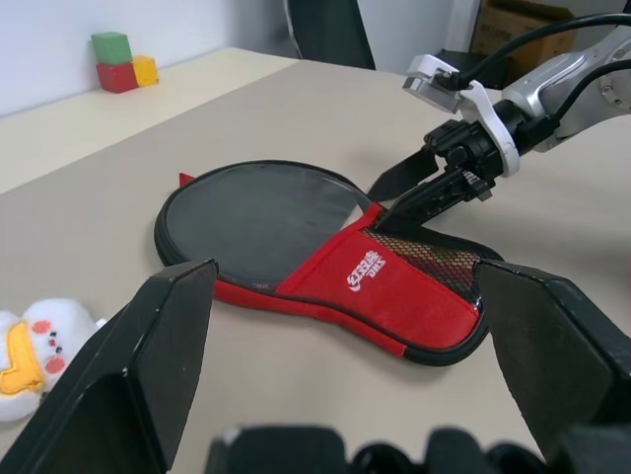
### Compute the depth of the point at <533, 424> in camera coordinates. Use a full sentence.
The camera sees the point at <533, 424> at a depth of 76 millimetres.

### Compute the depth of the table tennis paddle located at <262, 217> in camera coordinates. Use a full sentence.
The camera sees the table tennis paddle located at <262, 217> at a depth of 353 millimetres.

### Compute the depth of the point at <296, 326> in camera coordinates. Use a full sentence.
The camera sees the point at <296, 326> at a depth of 268 millimetres.

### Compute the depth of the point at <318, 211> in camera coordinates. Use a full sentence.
The camera sees the point at <318, 211> at a depth of 364 millimetres.

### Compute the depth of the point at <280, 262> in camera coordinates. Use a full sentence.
The camera sees the point at <280, 262> at a depth of 306 millimetres.

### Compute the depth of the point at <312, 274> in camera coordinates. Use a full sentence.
The camera sees the point at <312, 274> at a depth of 289 millimetres.

